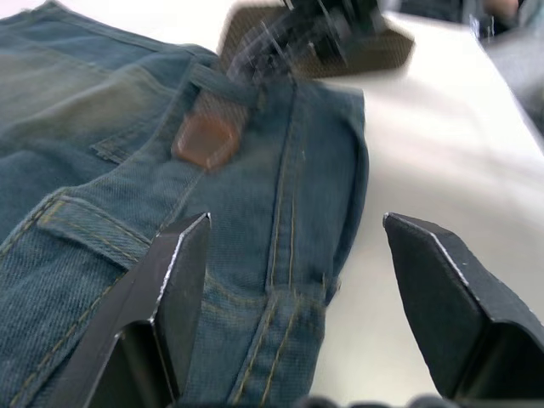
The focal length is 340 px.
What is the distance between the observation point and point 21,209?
144mm

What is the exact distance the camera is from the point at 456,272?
6.5 centimetres

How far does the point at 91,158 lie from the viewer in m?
0.180

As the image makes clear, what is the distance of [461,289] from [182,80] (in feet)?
0.816

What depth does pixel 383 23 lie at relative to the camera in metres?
0.212

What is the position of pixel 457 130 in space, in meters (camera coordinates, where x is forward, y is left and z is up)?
(0.287, -0.161, 0.062)

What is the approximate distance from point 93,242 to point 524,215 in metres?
0.244

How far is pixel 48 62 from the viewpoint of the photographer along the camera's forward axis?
10.15 inches

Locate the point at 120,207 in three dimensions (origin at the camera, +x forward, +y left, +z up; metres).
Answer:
(0.147, 0.066, -0.003)

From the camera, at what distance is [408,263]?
8.5 centimetres

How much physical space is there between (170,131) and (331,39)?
11.7cm

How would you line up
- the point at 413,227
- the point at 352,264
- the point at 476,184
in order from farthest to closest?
the point at 476,184 > the point at 352,264 > the point at 413,227

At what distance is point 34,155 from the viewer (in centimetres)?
17.4

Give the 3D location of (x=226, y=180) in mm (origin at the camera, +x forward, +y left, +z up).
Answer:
(177, 23, 11)

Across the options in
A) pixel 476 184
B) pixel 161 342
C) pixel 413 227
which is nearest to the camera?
pixel 161 342

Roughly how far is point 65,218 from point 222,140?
93 millimetres

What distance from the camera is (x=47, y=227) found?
127 mm

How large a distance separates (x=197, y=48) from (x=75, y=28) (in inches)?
4.64

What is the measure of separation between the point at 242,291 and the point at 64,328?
0.200 ft

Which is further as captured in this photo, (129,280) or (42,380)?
(42,380)

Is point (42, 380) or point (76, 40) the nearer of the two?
point (42, 380)

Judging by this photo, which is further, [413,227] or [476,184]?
[476,184]

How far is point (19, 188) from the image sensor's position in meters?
0.154
